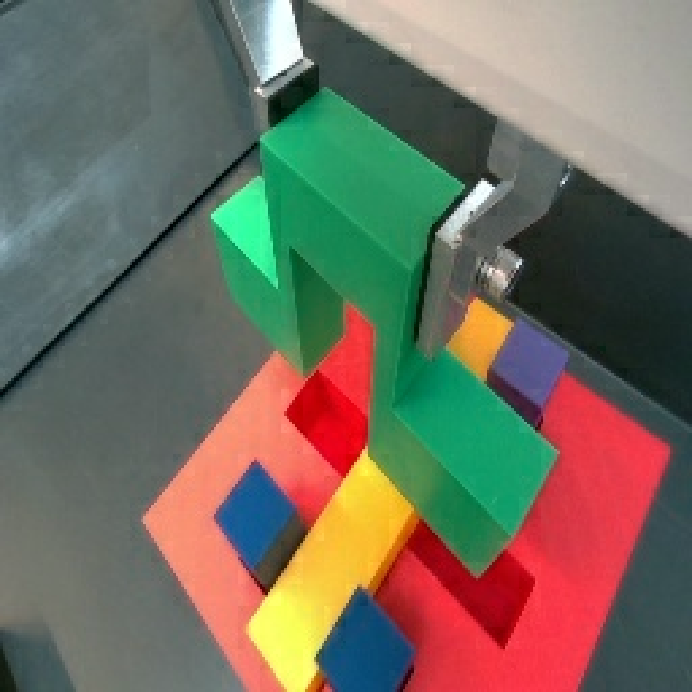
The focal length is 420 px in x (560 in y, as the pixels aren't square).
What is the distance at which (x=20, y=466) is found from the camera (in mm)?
356

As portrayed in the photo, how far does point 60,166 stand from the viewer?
412 mm

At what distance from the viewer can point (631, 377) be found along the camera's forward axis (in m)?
0.315

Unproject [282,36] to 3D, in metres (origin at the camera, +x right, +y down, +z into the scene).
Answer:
(-0.018, -0.074, 0.134)

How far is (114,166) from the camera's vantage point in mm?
433

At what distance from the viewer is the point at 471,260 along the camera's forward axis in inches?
4.28

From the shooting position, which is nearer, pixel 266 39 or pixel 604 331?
pixel 266 39

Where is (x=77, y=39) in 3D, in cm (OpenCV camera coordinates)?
(-26.2, -23.1, 41.9)

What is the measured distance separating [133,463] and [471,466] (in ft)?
0.966

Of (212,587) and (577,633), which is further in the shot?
(212,587)

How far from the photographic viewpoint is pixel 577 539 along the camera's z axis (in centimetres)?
23.0

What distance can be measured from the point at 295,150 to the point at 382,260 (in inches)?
1.62

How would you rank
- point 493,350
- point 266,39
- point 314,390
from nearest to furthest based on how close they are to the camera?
point 266,39, point 493,350, point 314,390

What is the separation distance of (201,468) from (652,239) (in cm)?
30.5

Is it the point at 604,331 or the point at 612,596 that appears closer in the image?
the point at 612,596

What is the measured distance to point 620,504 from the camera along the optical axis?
23.5cm

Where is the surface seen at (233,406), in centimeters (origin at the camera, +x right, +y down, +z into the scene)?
(-7.2, 3.2, 29.2)

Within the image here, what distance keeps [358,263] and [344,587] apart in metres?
0.137

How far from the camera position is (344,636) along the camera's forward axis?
0.176 metres

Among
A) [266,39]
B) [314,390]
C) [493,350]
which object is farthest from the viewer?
[314,390]

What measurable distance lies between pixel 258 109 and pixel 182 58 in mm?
398

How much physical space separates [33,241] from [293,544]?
14.10 inches

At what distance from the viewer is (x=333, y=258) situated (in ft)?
0.443
